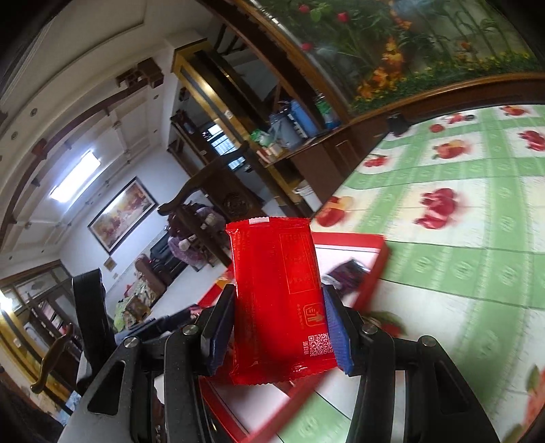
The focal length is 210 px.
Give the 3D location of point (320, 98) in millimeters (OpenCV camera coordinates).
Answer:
(310, -993, 1274)

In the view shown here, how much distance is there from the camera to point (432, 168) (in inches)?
11.08

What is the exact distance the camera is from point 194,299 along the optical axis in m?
2.63

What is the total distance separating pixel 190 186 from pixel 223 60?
2.16 metres

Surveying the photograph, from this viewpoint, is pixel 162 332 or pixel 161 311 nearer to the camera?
pixel 162 332

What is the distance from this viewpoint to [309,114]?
1.44 meters

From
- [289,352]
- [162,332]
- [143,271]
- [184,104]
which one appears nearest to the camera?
[289,352]

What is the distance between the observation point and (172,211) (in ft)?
2.08

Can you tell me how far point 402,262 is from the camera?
204 millimetres

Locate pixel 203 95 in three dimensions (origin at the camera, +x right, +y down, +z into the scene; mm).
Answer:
(-858, -1596, 1903)

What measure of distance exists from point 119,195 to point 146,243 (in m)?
1.41

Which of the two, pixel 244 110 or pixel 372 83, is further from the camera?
pixel 244 110

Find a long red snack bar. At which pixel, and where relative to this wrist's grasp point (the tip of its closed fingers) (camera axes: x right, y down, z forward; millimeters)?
[279,292], offset (0, -4, -16)

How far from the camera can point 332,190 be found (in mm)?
1683

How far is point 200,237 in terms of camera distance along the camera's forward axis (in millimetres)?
660

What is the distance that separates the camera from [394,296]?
180 mm

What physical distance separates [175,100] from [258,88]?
1.70 metres

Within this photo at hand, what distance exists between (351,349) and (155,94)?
396.4 cm
